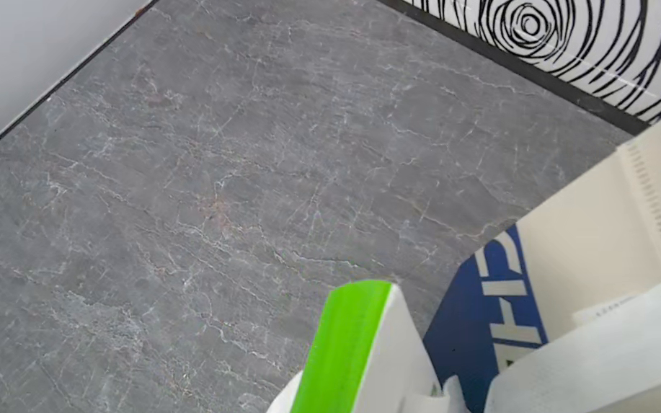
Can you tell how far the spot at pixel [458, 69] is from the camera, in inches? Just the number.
20.6
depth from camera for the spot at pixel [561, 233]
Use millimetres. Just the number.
195
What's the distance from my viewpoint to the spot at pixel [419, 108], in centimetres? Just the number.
50.2
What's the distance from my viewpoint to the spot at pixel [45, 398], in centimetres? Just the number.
38.3
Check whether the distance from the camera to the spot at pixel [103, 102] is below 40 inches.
yes
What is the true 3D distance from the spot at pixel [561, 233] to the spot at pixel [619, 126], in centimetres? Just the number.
33.9
